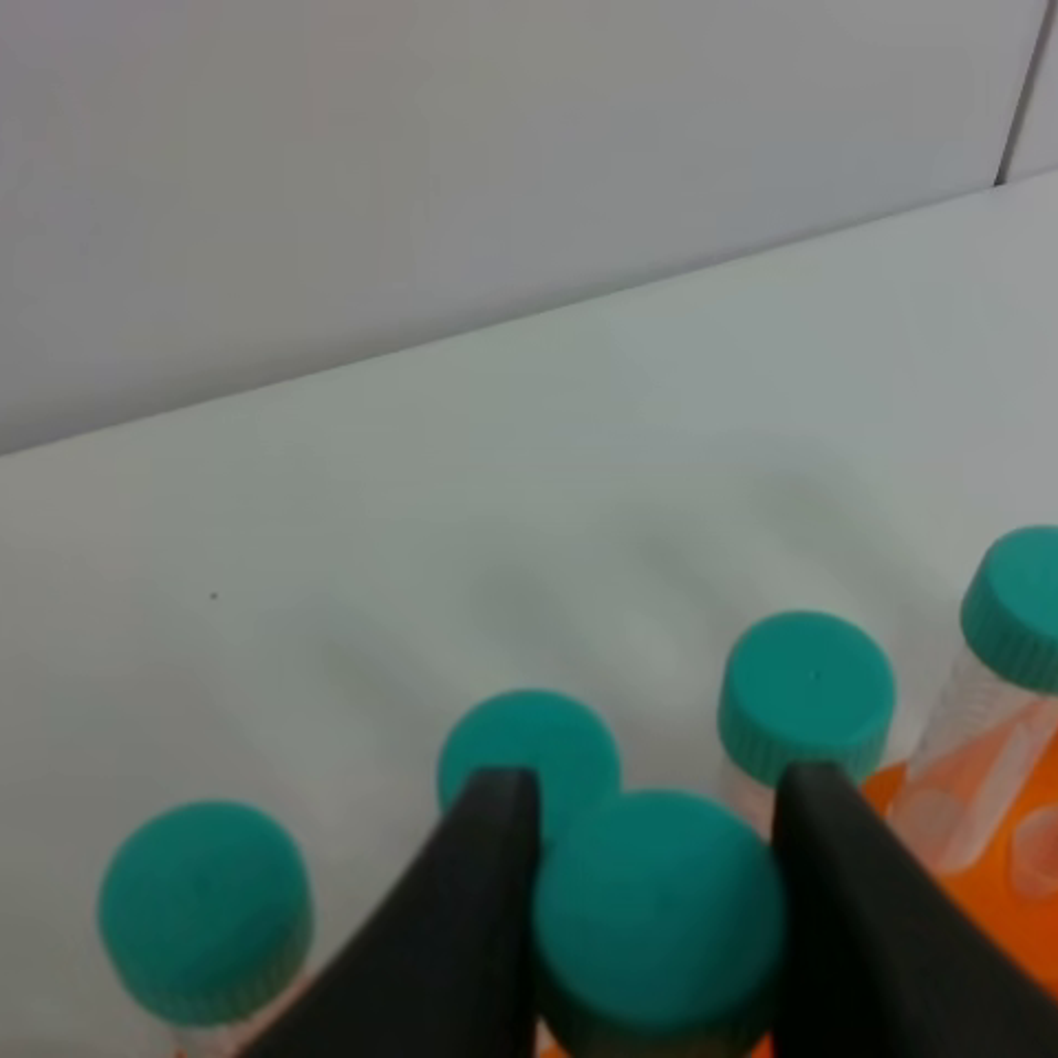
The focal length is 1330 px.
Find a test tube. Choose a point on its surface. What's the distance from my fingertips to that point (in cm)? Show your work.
Where the fingertips would meet: at (660, 862), depth ~ 12.4 cm
Test tube: at (660, 922), depth ~ 10.2 cm
Forward = object depth - fingertip depth = 10.2 - 12.4 = -2.2 cm
Right of the fingertips ~ -0.1 cm
Down from the fingertips ~ -0.1 cm
Straight-line distance = sqrt(forward**2 + right**2 + down**2) = sqrt((-2.2)**2 + (-0.1)**2 + (-0.1)**2) = 2.2 cm
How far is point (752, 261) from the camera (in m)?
0.429
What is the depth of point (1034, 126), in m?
0.459
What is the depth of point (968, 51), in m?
0.420
